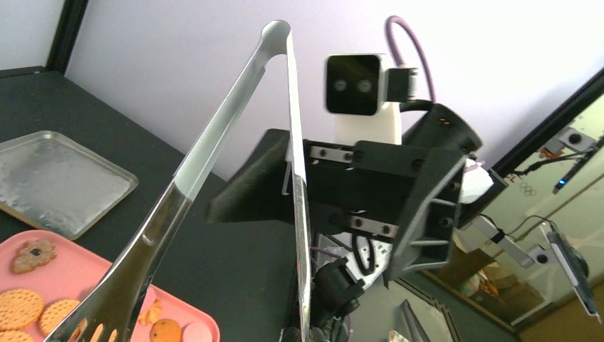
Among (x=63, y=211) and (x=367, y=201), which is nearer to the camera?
(x=367, y=201)

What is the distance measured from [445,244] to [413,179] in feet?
0.14

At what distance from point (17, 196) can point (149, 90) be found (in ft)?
1.33

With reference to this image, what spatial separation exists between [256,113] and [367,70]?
0.58 m

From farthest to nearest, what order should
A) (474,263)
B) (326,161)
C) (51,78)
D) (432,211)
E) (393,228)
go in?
1. (474,263)
2. (51,78)
3. (326,161)
4. (393,228)
5. (432,211)

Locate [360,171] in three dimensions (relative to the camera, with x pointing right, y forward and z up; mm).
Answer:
(37, 210, 1)

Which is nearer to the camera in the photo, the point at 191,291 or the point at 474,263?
the point at 191,291

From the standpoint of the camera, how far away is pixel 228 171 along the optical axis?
0.84 metres

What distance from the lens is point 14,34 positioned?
61.4cm

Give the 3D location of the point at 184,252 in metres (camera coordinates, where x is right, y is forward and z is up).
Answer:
(-0.213, 0.547, -0.140)

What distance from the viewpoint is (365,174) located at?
21.0 cm

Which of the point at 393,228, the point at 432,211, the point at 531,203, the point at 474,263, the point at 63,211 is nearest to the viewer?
the point at 432,211

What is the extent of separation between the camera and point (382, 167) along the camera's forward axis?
20.1cm

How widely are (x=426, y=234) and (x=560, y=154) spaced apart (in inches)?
29.59

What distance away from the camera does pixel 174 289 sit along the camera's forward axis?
0.48 m

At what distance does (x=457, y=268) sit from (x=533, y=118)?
2684 mm

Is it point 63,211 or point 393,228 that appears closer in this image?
point 393,228

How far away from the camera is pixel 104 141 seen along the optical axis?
0.63m

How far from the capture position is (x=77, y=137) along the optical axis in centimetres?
59.5

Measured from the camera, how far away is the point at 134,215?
0.54 meters

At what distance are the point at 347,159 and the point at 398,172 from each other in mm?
37

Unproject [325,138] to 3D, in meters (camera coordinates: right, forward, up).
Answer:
(0.051, 0.780, 0.087)

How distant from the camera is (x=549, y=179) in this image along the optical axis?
2.45m
